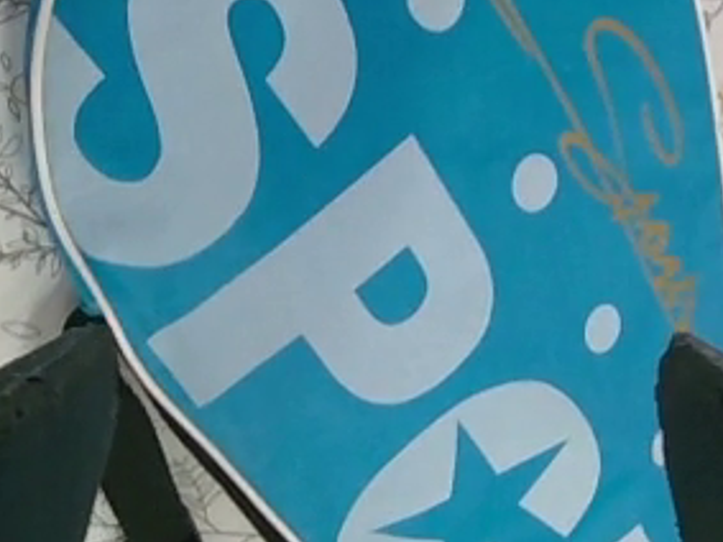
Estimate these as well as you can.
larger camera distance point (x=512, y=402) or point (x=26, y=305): point (x=512, y=402)
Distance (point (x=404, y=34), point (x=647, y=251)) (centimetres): 13.4
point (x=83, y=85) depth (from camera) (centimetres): 26.4
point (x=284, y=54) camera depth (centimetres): 28.2
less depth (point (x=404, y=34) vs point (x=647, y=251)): point (x=404, y=34)
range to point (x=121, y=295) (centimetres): 28.2
